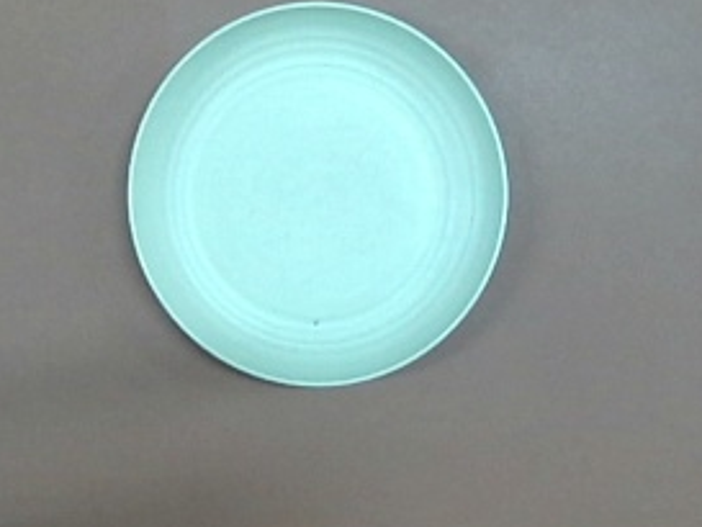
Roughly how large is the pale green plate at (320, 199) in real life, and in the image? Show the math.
Real span ≈ 22.4 cm
Edges: (317, 3), (317, 384)
Span in pixels = 384 - 3 = 381 px
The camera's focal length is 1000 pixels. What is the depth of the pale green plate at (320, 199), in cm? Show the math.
Distance from the camera = focal length × real span / span in pixels = 1000 × 22.4 / 381 = 58.8 cm
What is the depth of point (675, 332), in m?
0.63
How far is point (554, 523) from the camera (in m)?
0.65
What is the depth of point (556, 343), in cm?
62.6
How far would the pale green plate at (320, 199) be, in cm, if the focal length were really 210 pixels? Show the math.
Distance from the camera = focal length × real span / span in pixels = 210 × 22.4 / 381 = 12.3 cm
